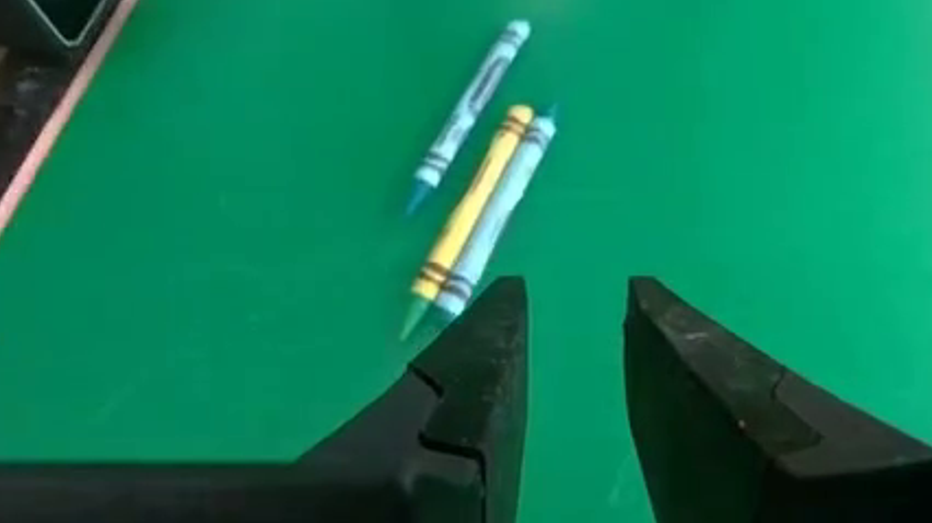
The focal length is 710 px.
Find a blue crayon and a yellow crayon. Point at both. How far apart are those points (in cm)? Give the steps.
Blue crayon: pixel (513, 38), depth ≈ 26.7 cm
Yellow crayon: pixel (460, 226), depth ≈ 22.2 cm
Offset across the image ≈ 7.1 cm
Depth offset = 26.7 − 22.2 = 4.5 cm
Total distance = √(offset across the image² + depth offset²) = √(7.1² + 4.5²) = 8.4 cm
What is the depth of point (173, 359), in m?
0.200
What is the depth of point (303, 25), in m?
0.263
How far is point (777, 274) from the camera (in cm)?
23.1
